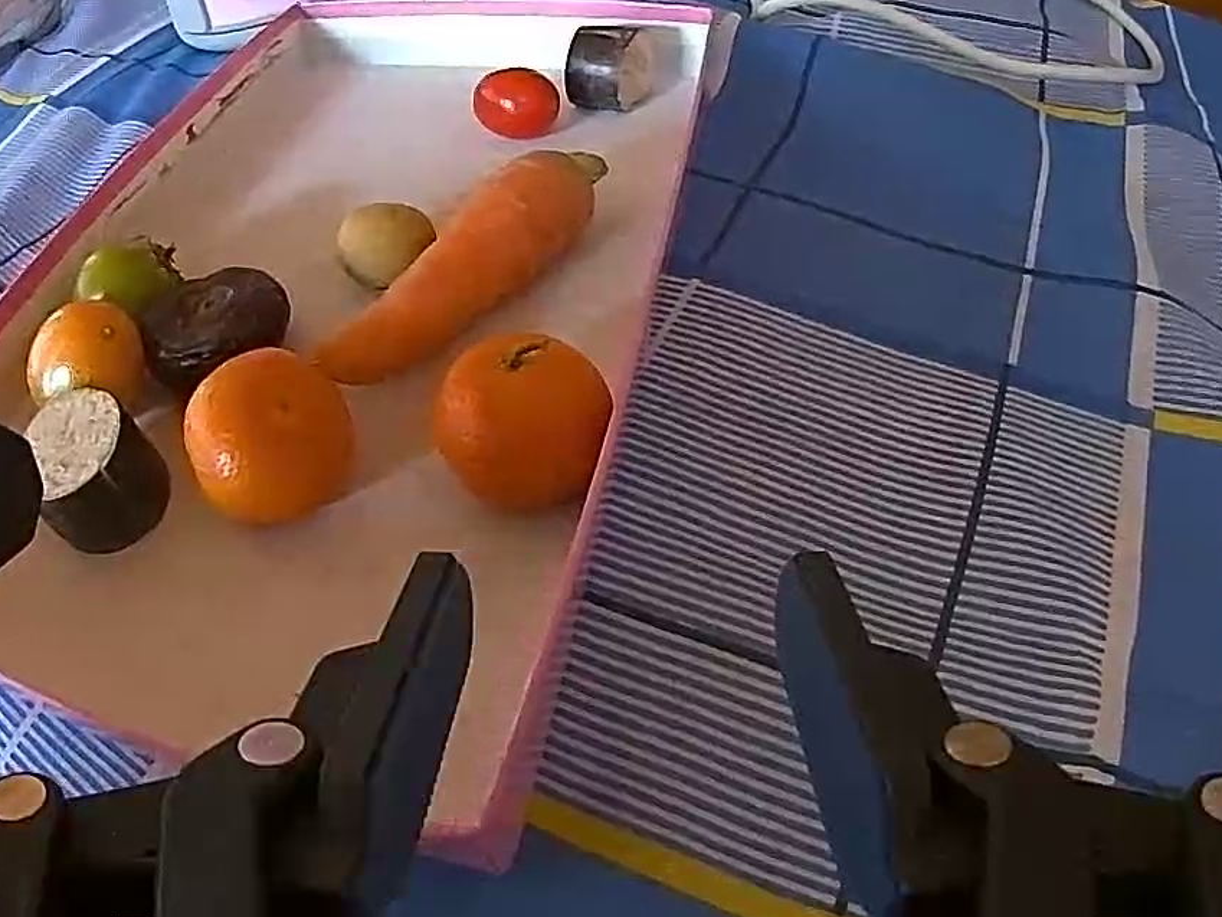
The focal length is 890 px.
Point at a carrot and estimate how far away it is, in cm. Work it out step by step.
Pixel: (524, 212)
Edge pixels: (435, 240), (499, 304)
Apparent size = sqrt((499 - 435)**2 + (304 - 240)**2) = 91 px
True size ~ 2.5 cm
Distance from the camera = focal length * true size / apparent size = 890 * 2.5 / 91 = 24.5 cm
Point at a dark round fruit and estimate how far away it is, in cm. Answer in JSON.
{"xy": [220, 315], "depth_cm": 21.9}
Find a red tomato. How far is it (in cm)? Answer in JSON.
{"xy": [516, 101], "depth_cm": 30.2}
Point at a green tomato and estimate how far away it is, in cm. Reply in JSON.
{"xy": [133, 277], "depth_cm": 22.7}
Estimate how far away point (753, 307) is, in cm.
25.0
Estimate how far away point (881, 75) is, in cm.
32.6
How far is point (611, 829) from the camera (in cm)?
14.7
